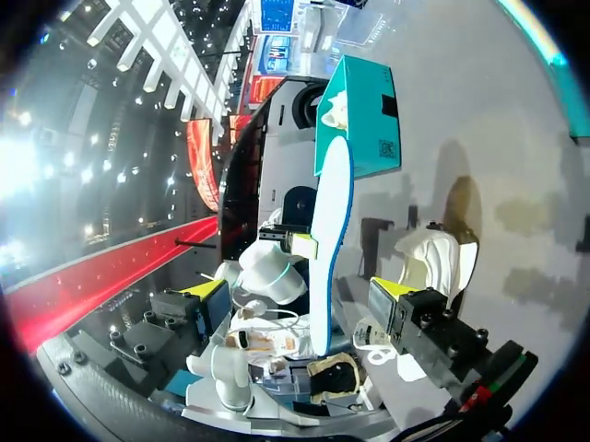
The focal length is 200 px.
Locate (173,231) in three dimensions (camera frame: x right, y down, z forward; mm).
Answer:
(-4312, 678, 5725)

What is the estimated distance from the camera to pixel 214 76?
5732 millimetres

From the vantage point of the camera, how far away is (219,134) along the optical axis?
6249 millimetres

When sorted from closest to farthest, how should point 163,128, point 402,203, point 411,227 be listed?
point 411,227 < point 402,203 < point 163,128

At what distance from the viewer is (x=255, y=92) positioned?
235.52 inches

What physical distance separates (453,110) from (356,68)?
0.890 ft

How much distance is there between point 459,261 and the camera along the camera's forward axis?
0.651 feet

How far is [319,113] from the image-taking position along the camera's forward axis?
73.1cm

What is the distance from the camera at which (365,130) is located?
390 mm

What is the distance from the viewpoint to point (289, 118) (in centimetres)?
261.8

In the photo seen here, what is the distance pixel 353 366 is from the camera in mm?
1405

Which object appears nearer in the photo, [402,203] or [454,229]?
[454,229]

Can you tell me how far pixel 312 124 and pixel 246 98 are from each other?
16.561ft

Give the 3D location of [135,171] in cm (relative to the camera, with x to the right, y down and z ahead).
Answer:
(-471.1, -115.5, 406.3)

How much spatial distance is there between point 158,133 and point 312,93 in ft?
16.721

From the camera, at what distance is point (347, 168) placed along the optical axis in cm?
16.8

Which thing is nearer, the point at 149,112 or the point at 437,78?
the point at 437,78

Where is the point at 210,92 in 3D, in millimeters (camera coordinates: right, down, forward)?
(-3381, -4570, 5911)

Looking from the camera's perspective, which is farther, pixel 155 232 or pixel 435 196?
pixel 155 232

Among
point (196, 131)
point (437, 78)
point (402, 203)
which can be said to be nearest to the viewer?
point (437, 78)

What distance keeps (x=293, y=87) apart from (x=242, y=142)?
46.03 inches

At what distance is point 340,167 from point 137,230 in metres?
6.459

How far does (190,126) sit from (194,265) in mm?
5015
